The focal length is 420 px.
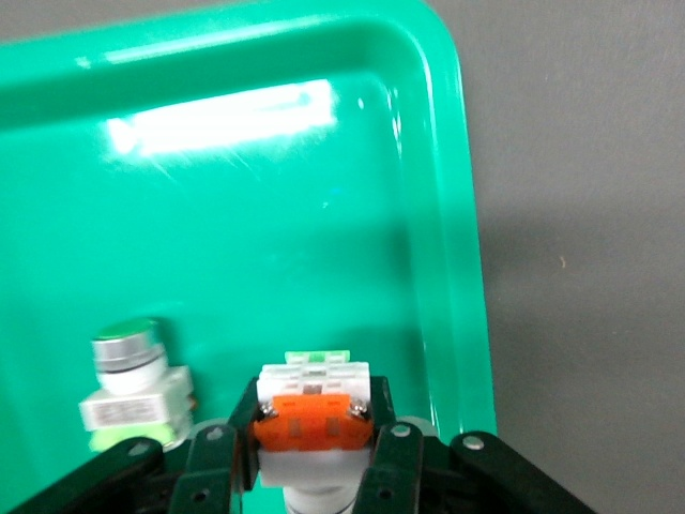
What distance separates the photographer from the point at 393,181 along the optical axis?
0.618 feet

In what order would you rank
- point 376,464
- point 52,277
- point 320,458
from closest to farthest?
point 376,464
point 320,458
point 52,277

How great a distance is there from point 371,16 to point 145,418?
0.192 meters

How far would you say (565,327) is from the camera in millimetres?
204

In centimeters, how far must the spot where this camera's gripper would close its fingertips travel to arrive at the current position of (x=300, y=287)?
6.3

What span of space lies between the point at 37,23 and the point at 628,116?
26.4 cm

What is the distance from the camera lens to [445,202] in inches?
6.45

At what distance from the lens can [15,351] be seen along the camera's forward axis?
0.210 m

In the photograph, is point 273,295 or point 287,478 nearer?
point 287,478

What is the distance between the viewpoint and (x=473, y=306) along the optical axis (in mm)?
173

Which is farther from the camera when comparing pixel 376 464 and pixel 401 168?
pixel 401 168

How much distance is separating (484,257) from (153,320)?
164mm

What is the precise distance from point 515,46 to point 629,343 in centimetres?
15.3

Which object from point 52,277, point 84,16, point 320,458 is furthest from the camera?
point 52,277

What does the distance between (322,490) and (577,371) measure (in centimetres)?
14.6

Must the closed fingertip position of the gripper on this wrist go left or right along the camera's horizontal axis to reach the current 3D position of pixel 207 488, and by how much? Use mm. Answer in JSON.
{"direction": "left", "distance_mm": 19}

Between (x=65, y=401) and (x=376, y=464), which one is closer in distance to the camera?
(x=376, y=464)

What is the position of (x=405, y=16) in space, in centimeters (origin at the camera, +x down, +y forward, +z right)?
(-8.9, 15.0, 2.2)

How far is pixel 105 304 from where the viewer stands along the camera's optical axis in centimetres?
20.5

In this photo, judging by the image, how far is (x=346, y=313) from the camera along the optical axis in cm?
20.2

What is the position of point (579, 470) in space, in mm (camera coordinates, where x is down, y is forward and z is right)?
(112, 220, 125)

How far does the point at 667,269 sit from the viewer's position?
0.647 ft

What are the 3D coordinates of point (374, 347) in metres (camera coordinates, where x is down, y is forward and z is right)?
(0.043, 0.206, 0.014)

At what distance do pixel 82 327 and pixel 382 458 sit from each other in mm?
179

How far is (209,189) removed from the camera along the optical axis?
19.1cm

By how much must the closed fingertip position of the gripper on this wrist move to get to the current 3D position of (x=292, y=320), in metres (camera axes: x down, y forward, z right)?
(-0.033, 0.040, -0.016)

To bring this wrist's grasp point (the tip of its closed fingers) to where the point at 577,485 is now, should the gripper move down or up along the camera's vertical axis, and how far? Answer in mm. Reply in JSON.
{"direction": "down", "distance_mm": 58}
